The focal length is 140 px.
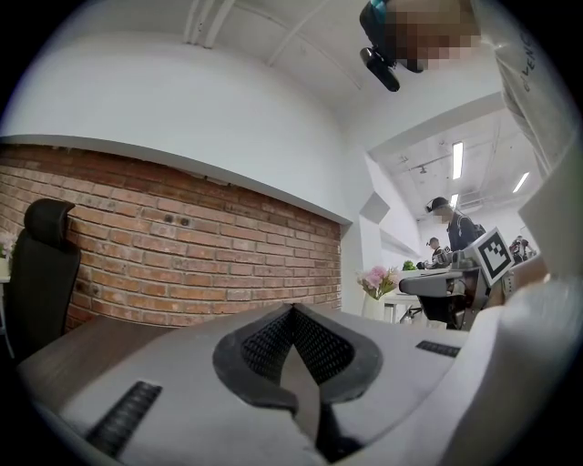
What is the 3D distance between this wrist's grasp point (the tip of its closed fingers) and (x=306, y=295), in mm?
795

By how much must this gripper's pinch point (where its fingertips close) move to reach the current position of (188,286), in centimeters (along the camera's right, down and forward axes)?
(-45.0, 16.8, 36.1)

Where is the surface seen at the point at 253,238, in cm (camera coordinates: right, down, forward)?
(-20.8, 2.7, 69.9)

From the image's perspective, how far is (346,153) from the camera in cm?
124.2

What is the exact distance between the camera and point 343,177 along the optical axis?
116.8 cm

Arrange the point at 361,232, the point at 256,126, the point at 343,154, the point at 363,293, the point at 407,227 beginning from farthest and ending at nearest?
1. the point at 407,227
2. the point at 343,154
3. the point at 361,232
4. the point at 363,293
5. the point at 256,126

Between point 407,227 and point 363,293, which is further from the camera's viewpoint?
point 407,227

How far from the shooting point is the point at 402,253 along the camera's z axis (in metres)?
2.52

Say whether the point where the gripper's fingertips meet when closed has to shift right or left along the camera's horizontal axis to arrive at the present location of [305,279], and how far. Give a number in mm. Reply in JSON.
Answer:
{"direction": "right", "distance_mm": 70}

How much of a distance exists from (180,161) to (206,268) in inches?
19.07

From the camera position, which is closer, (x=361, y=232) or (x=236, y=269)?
(x=236, y=269)

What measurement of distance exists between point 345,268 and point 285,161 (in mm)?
907

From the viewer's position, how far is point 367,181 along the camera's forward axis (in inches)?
39.80

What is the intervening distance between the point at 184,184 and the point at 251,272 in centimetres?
54.6

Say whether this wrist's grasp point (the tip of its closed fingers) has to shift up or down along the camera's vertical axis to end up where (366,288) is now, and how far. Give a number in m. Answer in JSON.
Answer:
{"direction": "down", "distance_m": 0.151}

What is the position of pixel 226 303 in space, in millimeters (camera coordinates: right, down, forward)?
(-306, 320, 550)

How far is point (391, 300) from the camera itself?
1158 mm

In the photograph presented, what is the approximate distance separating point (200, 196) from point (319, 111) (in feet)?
5.27

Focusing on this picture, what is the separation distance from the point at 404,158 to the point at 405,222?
1.41 meters

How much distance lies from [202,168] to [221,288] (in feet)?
1.80

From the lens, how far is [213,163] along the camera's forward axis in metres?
0.50

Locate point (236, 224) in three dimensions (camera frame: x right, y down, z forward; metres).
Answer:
(-0.286, -0.047, 0.658)

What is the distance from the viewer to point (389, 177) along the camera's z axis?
258.1cm

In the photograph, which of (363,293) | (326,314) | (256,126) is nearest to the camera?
(326,314)

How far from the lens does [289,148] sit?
803mm

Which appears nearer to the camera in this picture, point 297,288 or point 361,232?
point 297,288

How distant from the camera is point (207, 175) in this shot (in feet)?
1.82
